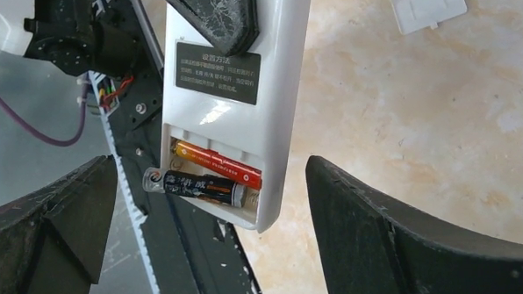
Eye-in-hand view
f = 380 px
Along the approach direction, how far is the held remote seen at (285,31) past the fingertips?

13 mm

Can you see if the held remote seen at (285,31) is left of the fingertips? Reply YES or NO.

NO

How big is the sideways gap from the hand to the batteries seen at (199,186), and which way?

left: 4 mm

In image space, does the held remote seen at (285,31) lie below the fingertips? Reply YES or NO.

NO

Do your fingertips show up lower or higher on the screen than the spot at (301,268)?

higher

